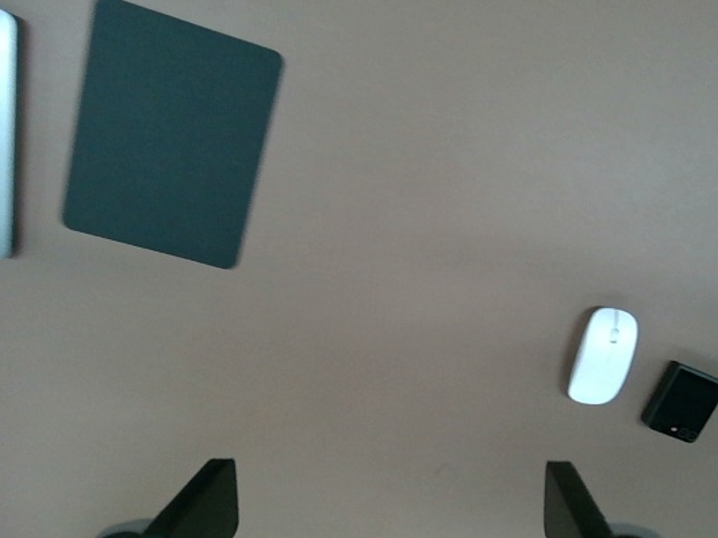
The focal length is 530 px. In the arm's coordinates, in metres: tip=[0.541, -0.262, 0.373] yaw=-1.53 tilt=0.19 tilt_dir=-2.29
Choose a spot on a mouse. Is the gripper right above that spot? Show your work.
Mouse: pixel (603, 358)
Where the gripper would land: (362, 273)
Offset right in the image ≈ 0.253 m
Offset up in the image ≈ -0.100 m
Image right, in the arm's axes = (cos(yaw), sin(yaw)) = (cos(-1.53), sin(-1.53)) = (0.041, -0.999)
Image up, in the arm's axes = (-sin(yaw), cos(yaw)) = (0.999, 0.041)
Move = offset right × image right + offset up × image up = 0.253 × (0.041, -0.999) + (-0.100) × (0.999, 0.041) = (-0.090, -0.257) m
New position = tip + move = (0.541, -0.262) + (-0.090, -0.257) = (0.451, -0.519) m
Length of the move = √((-0.090)² + (-0.257)²) = 0.272 m
Lined up (within 0.02 m)? 0.272 ≥ 0.02, so no
